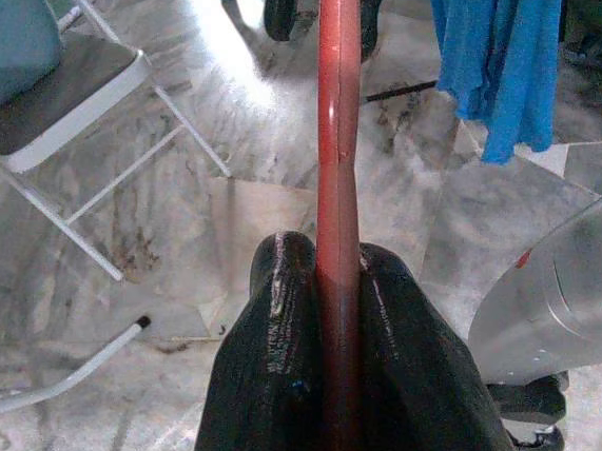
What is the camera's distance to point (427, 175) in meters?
1.024

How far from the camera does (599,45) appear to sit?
1.067 m

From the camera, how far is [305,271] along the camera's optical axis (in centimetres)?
7.4

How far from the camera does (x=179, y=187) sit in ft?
3.988

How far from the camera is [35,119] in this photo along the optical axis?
858mm

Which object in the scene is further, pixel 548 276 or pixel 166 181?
pixel 166 181

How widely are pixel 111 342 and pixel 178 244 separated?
0.289 metres

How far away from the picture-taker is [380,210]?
0.998 meters

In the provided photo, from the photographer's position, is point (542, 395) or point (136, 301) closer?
point (542, 395)

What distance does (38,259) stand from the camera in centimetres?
119.1

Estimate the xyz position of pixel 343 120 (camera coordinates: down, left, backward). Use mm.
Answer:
(-21, -8, -85)

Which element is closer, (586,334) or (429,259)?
(586,334)

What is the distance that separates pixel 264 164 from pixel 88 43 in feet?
1.669

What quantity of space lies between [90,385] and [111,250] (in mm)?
361

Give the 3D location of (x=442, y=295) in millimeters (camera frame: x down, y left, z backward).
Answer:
(140, -280, -844)

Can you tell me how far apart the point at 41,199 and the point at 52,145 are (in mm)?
184

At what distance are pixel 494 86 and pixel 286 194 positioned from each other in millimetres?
569

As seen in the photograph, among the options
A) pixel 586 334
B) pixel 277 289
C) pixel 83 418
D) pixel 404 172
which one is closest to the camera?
pixel 277 289

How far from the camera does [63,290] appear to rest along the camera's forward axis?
1098mm

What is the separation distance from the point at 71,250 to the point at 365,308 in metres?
1.287

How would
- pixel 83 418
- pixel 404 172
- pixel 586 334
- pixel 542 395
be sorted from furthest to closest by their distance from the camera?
pixel 404 172
pixel 83 418
pixel 542 395
pixel 586 334

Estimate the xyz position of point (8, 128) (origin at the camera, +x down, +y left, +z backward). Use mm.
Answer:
(-200, 599, -871)

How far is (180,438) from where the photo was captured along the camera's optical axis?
2.644 ft
